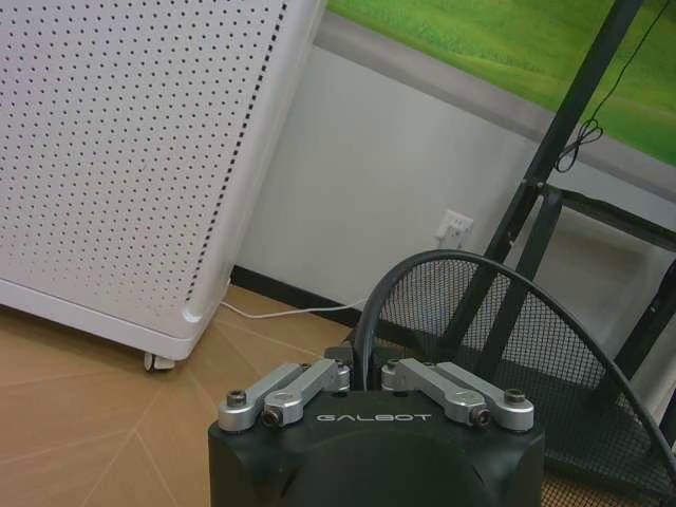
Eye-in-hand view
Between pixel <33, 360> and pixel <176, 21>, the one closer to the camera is pixel <176, 21>.
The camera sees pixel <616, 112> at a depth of 1.085 metres.
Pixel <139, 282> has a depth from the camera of 0.647 metres.
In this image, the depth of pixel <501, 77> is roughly 1.058 metres.
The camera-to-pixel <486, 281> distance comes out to 1.067 metres.
